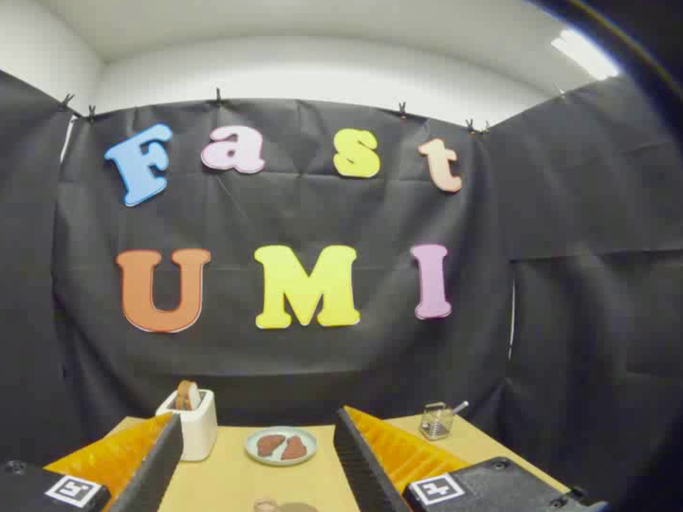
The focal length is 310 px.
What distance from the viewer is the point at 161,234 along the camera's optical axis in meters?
0.906

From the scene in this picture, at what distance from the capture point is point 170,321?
33.43 inches

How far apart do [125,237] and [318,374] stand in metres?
0.845

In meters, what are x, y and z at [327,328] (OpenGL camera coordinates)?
(-0.039, -0.268, -0.986)

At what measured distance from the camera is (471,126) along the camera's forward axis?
1.386 metres

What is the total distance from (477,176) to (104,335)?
1670 millimetres

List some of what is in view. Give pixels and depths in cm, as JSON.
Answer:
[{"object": "white toaster", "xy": [193, 423], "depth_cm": 55.4}, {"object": "spoon", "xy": [460, 408], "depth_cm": 76.3}, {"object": "plate", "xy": [281, 446], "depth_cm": 67.1}]

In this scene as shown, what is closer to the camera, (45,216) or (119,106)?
(45,216)

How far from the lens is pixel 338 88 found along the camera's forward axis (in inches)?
48.63

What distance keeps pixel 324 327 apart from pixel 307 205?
47.7 centimetres

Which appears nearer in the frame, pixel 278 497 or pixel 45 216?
pixel 278 497

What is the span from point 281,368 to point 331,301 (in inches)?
11.67

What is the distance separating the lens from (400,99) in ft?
4.314

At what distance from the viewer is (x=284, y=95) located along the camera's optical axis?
1.155 metres

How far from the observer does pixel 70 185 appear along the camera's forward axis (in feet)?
2.606

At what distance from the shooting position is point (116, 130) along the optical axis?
0.911 m

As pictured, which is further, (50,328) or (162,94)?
(162,94)

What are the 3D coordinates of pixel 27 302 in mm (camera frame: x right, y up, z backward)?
(-941, -127, -574)
